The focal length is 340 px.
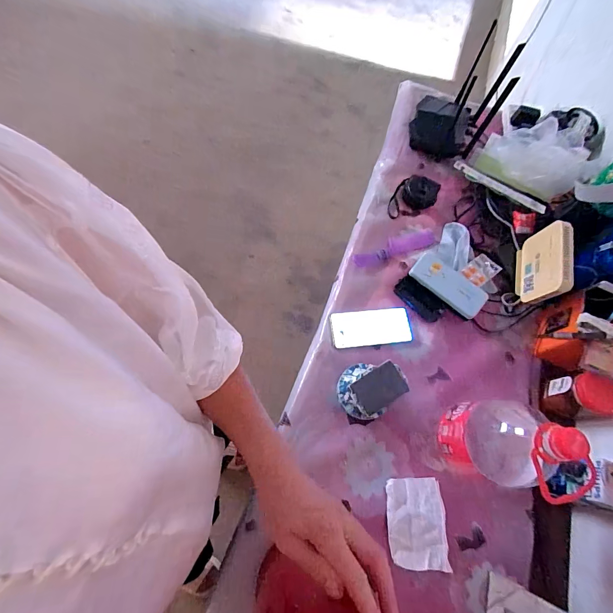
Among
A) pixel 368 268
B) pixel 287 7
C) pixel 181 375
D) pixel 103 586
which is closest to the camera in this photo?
pixel 103 586

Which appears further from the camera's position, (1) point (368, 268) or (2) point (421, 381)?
(1) point (368, 268)

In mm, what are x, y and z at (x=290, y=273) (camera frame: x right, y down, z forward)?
(-76, -159, 1677)

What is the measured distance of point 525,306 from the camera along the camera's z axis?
0.75 meters

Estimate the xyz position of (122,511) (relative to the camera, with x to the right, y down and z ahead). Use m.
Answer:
(-0.125, 0.139, 0.234)

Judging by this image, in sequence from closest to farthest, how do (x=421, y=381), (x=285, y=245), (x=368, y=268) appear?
(x=421, y=381) < (x=368, y=268) < (x=285, y=245)

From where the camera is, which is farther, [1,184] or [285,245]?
[285,245]

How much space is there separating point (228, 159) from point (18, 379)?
6.478ft

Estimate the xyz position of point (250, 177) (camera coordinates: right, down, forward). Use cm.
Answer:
(-30.0, -69.3, 185.0)

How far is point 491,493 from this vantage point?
2.186ft

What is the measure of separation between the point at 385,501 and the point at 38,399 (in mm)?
579

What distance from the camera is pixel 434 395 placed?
66.1cm

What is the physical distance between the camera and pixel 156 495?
0.27 m

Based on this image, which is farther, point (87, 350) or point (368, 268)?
point (368, 268)

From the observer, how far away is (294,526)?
33.8 cm

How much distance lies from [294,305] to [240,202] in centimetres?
63.9

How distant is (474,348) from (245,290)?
117.7cm

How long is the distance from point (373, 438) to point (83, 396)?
1.785 feet

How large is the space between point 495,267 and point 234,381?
0.65 metres

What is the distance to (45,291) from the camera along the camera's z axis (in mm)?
187

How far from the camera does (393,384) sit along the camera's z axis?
1.879 feet

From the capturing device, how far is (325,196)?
1852 mm

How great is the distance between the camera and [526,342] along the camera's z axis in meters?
0.72
